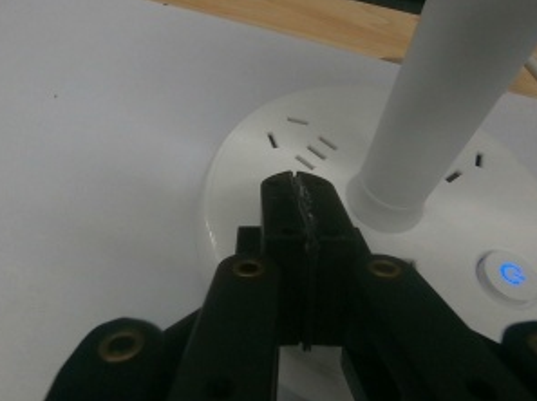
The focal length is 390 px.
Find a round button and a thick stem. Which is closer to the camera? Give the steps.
Round button: at (510, 275), depth ≈ 11.0 cm
Thick stem: at (467, 78), depth ≈ 7.7 cm
Compare the depths: 7.7 < 11.0
Closer to the camera: thick stem
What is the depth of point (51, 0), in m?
0.239
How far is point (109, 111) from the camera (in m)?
0.185
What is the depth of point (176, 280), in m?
0.137
